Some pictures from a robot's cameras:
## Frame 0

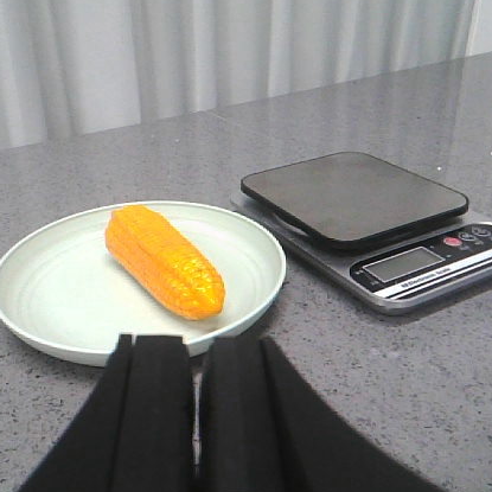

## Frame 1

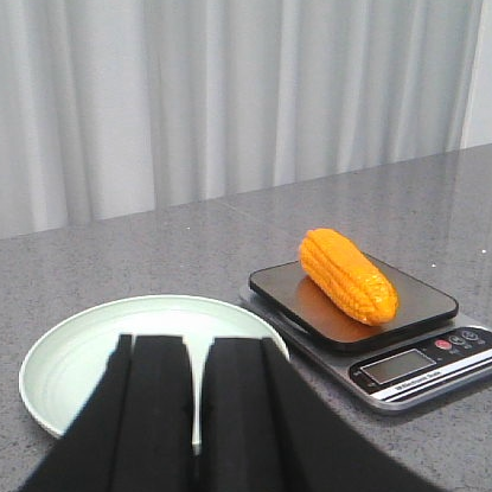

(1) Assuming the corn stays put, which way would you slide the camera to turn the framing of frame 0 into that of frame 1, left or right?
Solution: Left
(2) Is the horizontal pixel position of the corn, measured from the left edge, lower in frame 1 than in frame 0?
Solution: No
